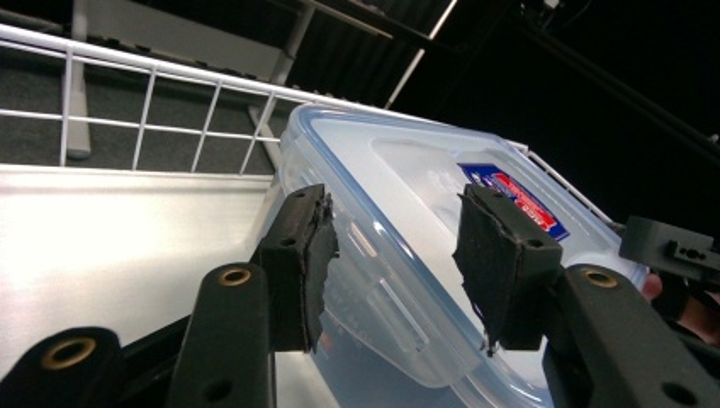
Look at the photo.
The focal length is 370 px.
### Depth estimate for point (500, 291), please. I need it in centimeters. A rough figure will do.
The depth is 8 cm.

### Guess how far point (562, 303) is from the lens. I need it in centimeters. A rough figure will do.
Approximately 7 cm.

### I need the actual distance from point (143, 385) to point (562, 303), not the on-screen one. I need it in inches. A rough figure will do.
Looks like 3 in.

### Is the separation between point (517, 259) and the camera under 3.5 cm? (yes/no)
no

